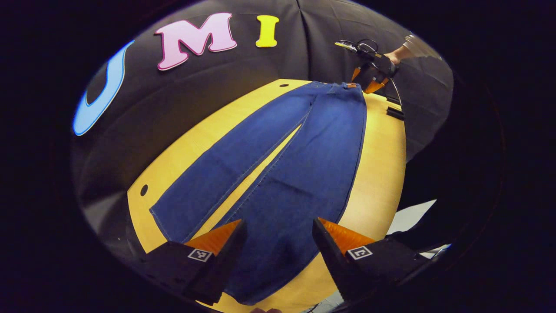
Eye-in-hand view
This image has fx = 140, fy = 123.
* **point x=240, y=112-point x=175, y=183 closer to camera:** Point x=175, y=183
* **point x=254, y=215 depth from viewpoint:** 23 centimeters
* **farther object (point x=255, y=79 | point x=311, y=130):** Point x=255, y=79
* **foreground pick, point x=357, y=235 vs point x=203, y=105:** Point x=357, y=235
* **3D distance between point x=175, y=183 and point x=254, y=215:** 26 centimeters
